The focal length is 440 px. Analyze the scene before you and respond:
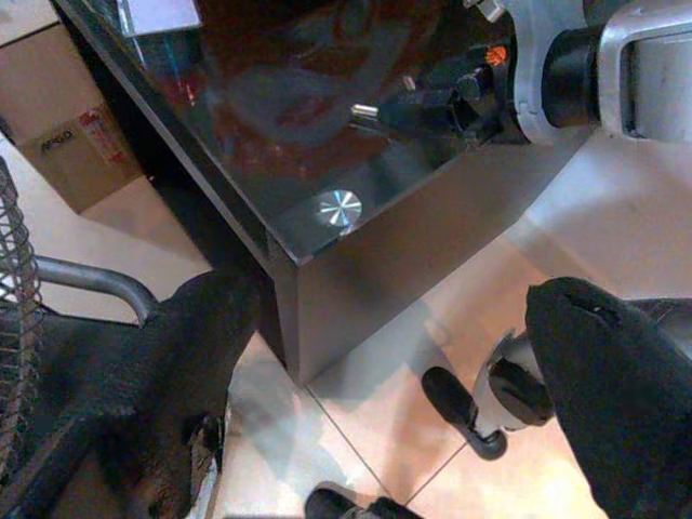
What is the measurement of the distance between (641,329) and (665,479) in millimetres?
24

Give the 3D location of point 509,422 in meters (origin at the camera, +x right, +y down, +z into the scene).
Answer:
(0.182, 0.181, 0.487)

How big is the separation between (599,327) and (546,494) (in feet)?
2.467

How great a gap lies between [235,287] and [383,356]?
69.0 cm

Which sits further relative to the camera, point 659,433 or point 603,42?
point 603,42

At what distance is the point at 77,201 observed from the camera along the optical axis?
0.802 meters

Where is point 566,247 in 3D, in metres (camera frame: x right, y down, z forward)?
(0.423, -0.027, 0.839)

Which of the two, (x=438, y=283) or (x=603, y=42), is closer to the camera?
(x=603, y=42)

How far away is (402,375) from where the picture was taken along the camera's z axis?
0.749 metres

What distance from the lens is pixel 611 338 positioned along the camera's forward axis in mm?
73

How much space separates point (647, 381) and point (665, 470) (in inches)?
0.48

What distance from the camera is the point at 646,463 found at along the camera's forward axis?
0.063m

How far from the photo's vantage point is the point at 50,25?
620 mm

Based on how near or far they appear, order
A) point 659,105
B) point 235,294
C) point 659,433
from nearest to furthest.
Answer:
point 659,433 → point 235,294 → point 659,105

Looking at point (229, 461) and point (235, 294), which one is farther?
point (229, 461)

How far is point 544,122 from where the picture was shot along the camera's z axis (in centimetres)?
22.8

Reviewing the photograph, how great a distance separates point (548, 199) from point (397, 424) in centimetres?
51.3

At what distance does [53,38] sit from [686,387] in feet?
2.630

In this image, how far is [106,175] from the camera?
0.810m

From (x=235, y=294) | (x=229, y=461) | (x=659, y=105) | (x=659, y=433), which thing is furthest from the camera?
(x=229, y=461)

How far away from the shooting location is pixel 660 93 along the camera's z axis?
17.8cm

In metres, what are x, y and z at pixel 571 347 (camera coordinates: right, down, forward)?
(0.042, 0.016, 0.082)

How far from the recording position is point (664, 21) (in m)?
0.168
